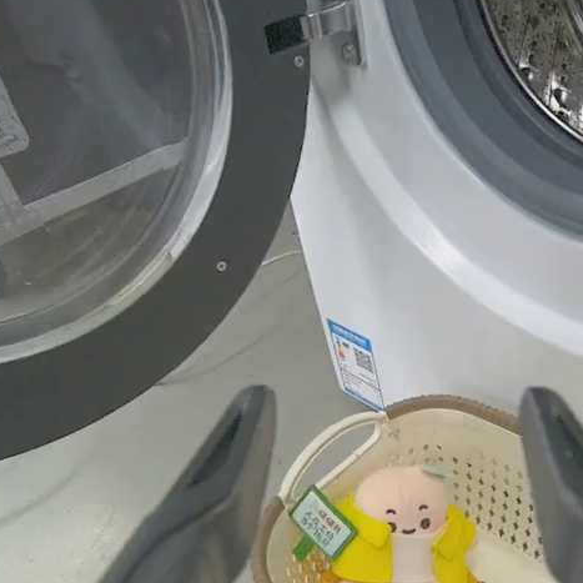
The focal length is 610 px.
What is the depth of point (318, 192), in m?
0.542
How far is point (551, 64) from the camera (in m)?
0.640
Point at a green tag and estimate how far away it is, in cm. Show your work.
Position in the image: (330, 532)
Edges: (292, 508), (337, 553)
Span in pixels = √((337 − 292)² + (553 − 508)²) = 64 px
Physical span ≈ 4.8 cm
Depth = focal length × physical span ÷ span in pixels = 610 × 4.8 ÷ 64 = 45.8 cm
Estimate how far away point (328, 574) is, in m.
0.475
